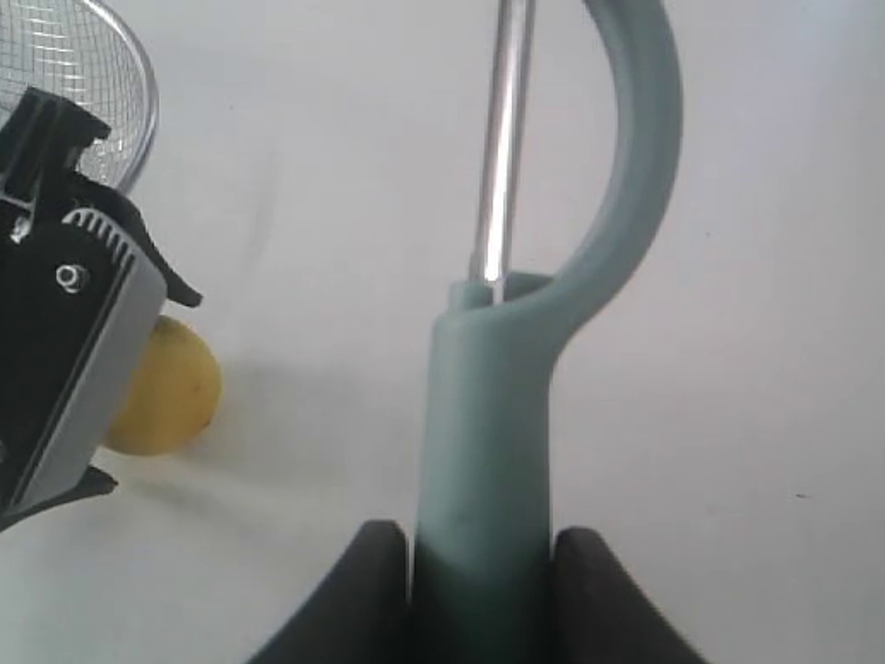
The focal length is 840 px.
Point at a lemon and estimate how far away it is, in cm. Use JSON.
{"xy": [168, 391], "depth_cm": 34.2}
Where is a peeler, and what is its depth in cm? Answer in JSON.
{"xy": [480, 401], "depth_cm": 10.9}
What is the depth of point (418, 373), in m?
0.398
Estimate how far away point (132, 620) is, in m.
0.337
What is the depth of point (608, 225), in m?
0.122
